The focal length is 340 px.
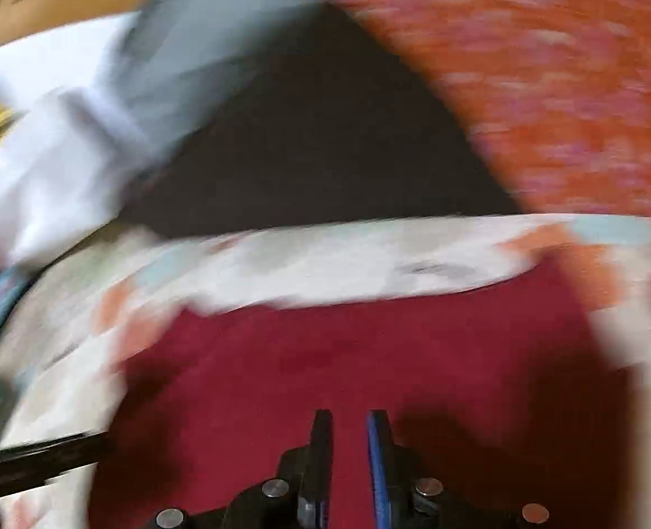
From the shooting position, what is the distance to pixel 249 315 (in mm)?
299

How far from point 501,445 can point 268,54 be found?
1.264 feet

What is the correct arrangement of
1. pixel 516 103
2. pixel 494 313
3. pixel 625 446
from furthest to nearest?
pixel 516 103 → pixel 494 313 → pixel 625 446

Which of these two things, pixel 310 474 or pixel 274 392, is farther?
pixel 274 392

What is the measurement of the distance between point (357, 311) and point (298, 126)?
0.21 meters

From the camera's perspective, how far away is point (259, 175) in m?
0.41

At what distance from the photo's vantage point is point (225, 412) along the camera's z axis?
0.24m

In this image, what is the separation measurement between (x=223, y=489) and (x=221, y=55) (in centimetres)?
44.3

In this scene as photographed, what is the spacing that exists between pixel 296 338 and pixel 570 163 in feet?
0.98

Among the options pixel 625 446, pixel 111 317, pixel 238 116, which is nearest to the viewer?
pixel 625 446

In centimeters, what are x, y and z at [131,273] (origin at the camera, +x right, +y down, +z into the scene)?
(-31.3, 0.1, 49.7)

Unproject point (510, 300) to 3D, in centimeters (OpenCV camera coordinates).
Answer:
(13.1, 2.1, 21.9)

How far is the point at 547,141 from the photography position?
0.844ft

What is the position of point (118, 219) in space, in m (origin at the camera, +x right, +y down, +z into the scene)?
(-0.407, -0.109, 0.593)

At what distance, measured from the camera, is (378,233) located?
35.4 cm

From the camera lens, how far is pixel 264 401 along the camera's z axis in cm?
23.2

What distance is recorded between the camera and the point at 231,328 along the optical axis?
296mm

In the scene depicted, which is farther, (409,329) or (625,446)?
(409,329)

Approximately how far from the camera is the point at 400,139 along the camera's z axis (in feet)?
1.04

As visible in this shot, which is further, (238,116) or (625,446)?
(238,116)

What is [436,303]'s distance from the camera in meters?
0.24

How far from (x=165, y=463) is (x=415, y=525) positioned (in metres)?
0.24

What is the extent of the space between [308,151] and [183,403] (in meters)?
0.28
